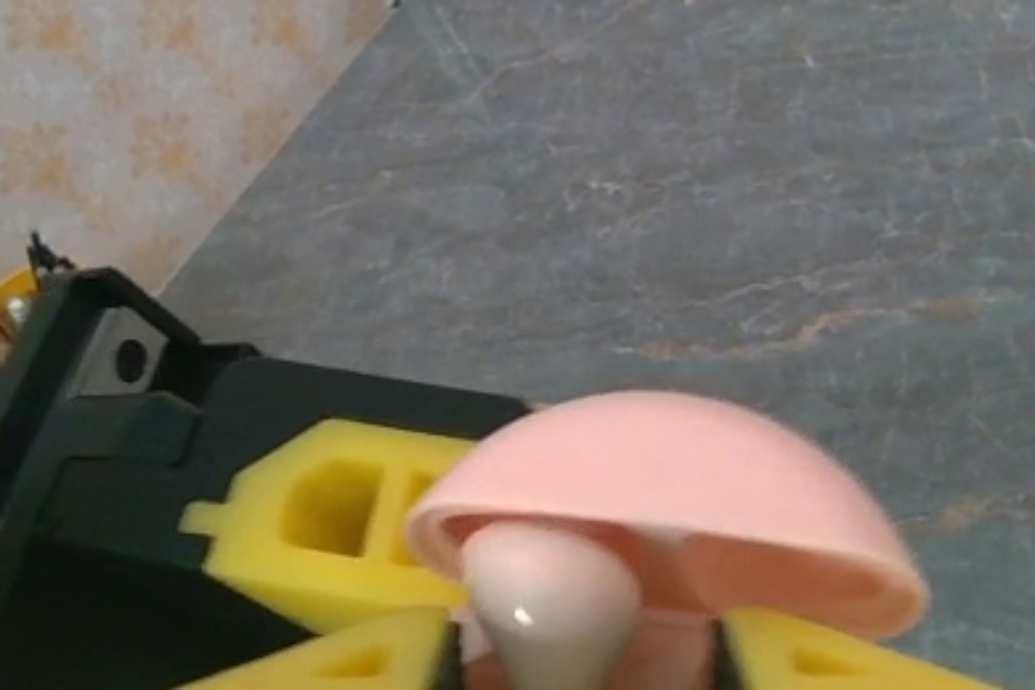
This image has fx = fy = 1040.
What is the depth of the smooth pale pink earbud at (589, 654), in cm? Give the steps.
Real span ≈ 1.1 cm
Opposite edges: (513, 686), (631, 637)
Apparent span = √((631 - 513)² + (686 - 637)²) = 128 px
Depth = focal length · real span / apparent span = 1040 · 1.1 / 128 = 8.9 cm
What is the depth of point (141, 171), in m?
0.769
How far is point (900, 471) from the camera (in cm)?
42.9
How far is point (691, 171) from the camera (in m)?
0.586
